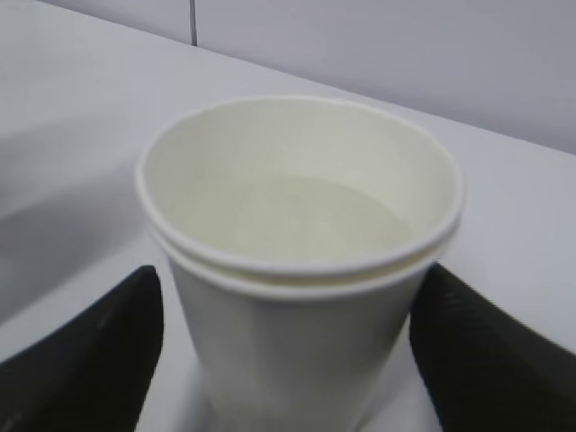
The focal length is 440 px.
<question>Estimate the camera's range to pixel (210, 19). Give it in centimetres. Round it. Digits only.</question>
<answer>46</answer>
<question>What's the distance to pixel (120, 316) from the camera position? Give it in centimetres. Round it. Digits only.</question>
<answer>9</answer>
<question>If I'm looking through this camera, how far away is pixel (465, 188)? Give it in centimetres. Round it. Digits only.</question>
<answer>25</answer>
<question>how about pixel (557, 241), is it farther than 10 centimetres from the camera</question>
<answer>yep</answer>
